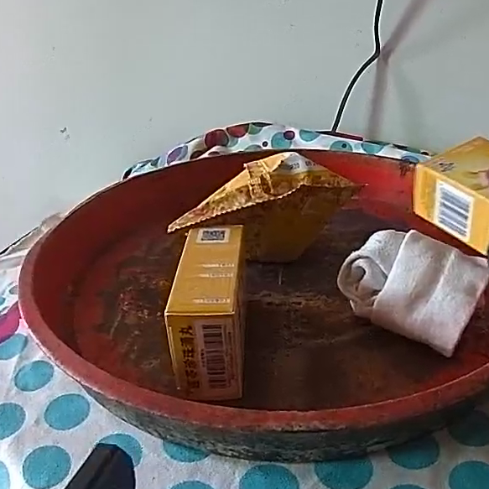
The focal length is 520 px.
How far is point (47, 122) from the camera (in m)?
0.720
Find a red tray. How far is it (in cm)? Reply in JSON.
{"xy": [335, 384], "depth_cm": 25.5}
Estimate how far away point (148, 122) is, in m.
0.666
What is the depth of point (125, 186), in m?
0.386
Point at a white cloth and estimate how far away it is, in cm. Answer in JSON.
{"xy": [414, 286], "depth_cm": 26.7}
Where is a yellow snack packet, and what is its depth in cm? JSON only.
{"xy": [283, 199], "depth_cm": 30.1}
